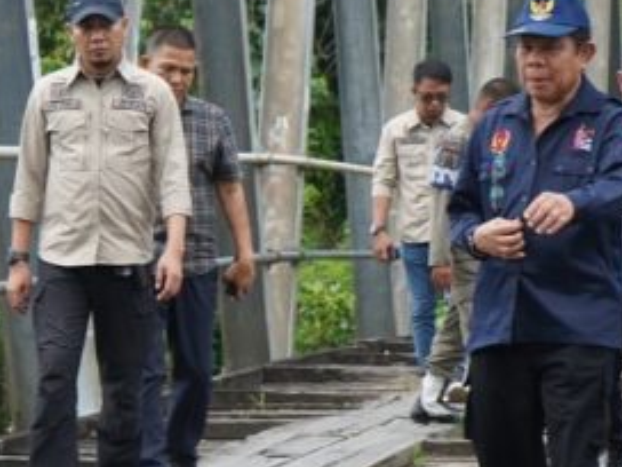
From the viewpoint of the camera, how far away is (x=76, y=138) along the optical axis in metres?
7.46

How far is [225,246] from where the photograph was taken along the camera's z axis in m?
12.4

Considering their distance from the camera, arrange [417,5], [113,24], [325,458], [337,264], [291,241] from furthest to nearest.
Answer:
[337,264] → [417,5] → [291,241] → [325,458] → [113,24]

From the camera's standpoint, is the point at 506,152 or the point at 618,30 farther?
the point at 618,30

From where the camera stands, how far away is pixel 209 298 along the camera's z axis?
822 centimetres

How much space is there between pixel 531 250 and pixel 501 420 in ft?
1.25

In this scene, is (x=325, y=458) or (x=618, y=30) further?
(x=618, y=30)

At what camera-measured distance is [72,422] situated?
741 cm

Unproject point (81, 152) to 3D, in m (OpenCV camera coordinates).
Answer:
(-0.61, -0.22, 7.44)

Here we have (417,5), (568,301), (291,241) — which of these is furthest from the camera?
(417,5)

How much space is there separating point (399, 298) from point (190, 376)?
891 centimetres

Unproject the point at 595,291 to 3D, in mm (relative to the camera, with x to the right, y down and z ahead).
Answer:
(600, 124, 5980)

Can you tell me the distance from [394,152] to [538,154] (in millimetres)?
5926

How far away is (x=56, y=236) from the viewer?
743 cm

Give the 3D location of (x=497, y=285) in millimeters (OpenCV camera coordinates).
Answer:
(395, 110, 6002)

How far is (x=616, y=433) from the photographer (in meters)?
8.18

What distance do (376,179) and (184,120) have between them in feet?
13.0

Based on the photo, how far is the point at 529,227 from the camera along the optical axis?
5863 millimetres

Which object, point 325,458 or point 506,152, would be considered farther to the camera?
point 325,458

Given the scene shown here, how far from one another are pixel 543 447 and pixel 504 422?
15 centimetres

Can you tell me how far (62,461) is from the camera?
7386 millimetres

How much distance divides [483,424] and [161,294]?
169 centimetres

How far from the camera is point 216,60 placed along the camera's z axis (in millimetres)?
12881
